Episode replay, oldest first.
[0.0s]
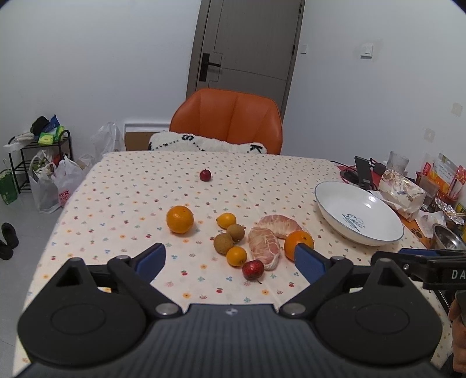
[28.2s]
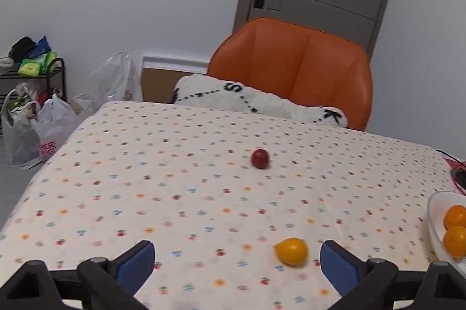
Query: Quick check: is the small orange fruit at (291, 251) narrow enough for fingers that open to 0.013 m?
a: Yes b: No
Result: b: No
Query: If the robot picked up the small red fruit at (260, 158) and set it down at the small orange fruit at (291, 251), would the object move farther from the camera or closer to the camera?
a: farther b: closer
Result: b: closer
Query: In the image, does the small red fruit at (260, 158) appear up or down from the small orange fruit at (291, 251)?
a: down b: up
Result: b: up
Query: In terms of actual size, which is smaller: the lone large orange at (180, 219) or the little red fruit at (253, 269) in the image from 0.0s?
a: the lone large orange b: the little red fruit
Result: b: the little red fruit
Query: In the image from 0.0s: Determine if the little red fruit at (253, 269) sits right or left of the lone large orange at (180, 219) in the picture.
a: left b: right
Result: b: right
